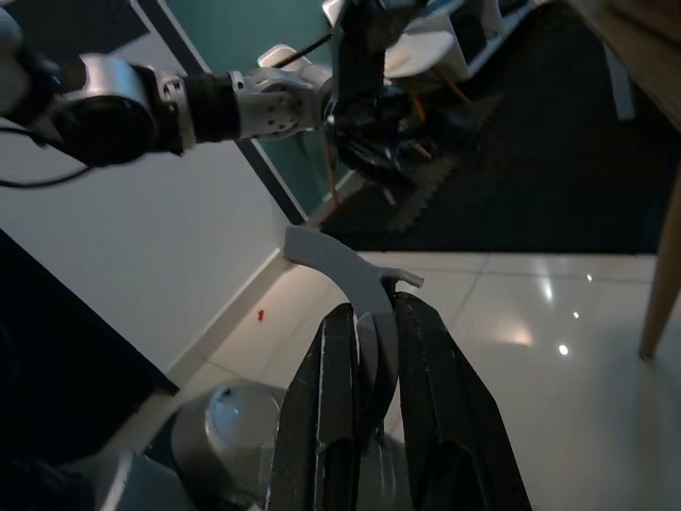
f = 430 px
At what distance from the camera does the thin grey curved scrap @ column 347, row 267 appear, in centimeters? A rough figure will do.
10
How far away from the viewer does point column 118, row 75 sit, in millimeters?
305
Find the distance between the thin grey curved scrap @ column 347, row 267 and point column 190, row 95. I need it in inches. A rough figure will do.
12
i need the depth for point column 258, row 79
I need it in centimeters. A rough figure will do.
35
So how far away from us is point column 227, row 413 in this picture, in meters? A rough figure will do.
0.34
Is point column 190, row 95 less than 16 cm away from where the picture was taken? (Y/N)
N
